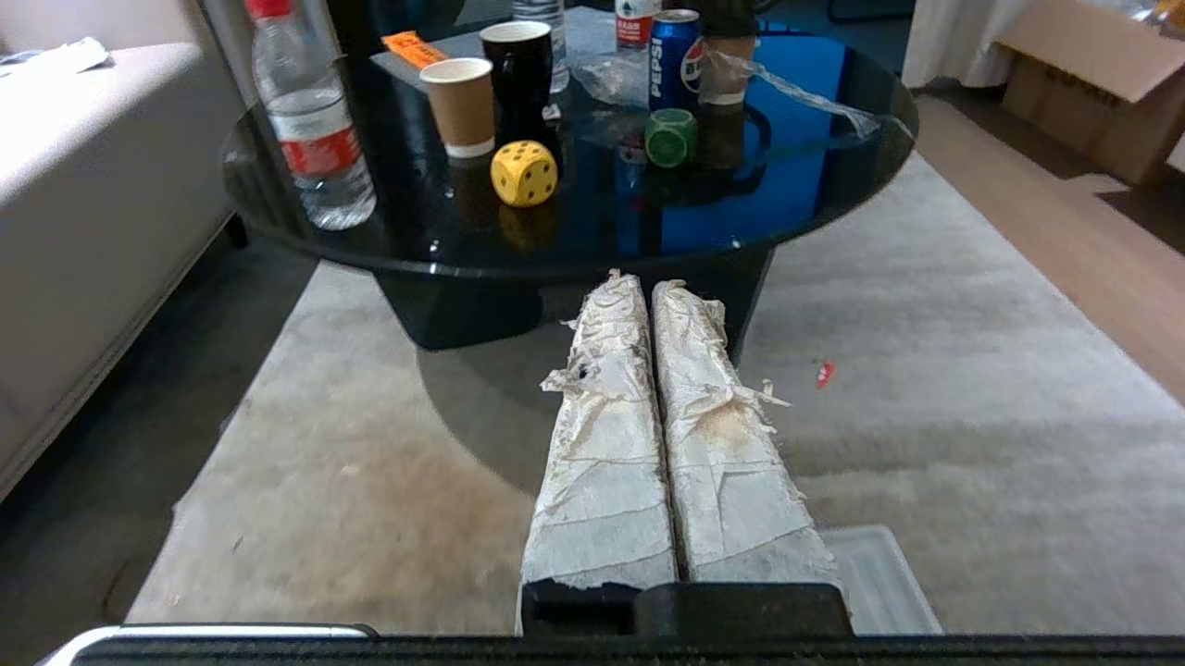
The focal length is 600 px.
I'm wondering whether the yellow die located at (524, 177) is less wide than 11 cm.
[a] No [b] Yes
[b] Yes
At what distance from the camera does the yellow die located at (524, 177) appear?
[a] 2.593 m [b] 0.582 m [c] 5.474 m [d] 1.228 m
[b] 0.582 m
